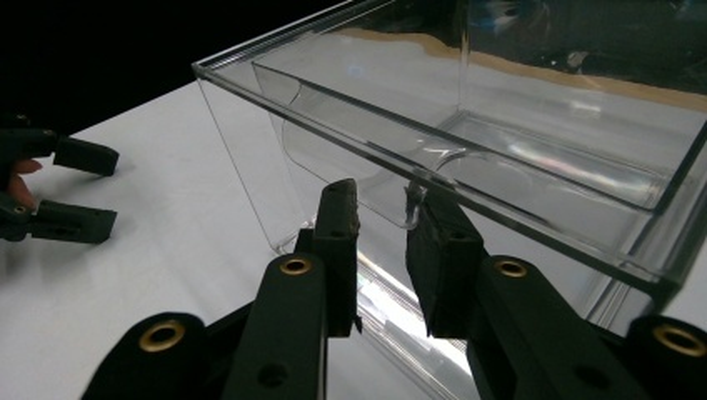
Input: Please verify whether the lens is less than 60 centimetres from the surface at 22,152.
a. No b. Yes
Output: b
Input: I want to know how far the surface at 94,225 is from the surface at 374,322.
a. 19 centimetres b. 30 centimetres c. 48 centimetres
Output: a
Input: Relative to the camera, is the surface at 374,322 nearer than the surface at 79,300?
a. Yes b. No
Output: a
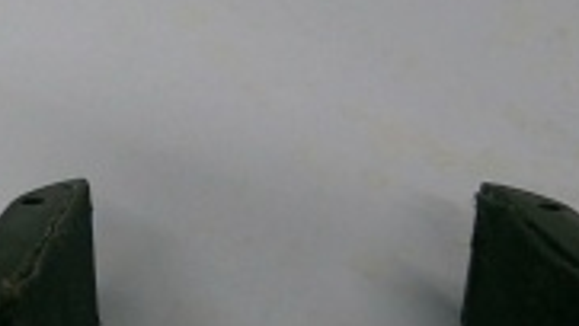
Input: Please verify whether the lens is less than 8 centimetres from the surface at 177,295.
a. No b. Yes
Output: a
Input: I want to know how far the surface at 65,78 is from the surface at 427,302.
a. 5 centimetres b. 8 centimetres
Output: b
